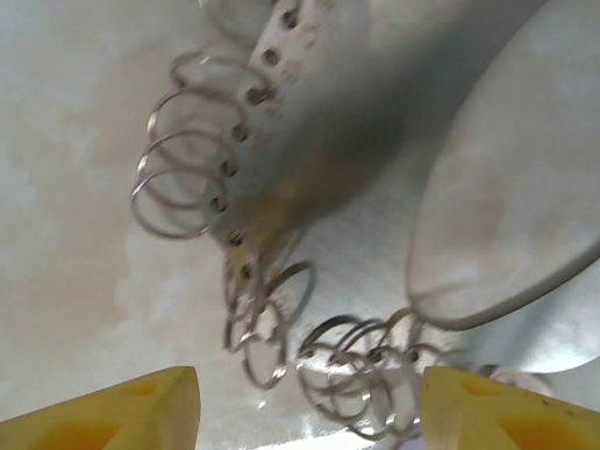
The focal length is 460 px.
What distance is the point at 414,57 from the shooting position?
0.357 ft

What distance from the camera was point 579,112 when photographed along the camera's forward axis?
0.107 meters

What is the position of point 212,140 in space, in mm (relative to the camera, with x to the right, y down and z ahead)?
(-23, -22, 119)

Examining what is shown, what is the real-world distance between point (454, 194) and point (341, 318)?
4.4 cm

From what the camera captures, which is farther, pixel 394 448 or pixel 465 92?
pixel 394 448

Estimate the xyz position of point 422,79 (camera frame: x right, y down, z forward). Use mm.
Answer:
(30, -35, 110)

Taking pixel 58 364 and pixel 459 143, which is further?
pixel 58 364

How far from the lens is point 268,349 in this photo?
13.0cm

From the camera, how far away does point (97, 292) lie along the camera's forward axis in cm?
13.2

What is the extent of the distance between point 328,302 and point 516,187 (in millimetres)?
57

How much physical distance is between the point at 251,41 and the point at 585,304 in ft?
0.356

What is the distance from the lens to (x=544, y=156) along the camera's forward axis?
0.362 feet

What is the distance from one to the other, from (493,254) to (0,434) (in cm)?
10.8

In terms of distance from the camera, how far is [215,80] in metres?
0.115

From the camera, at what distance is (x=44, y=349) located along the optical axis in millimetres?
138

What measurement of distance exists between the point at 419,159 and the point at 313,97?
1.21 inches

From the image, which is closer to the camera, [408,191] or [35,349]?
[408,191]

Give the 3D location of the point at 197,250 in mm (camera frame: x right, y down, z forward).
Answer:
(-28, 7, 126)

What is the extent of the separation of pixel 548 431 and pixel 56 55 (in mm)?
137

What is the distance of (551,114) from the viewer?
108 millimetres

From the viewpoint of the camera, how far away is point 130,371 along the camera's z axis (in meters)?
0.136
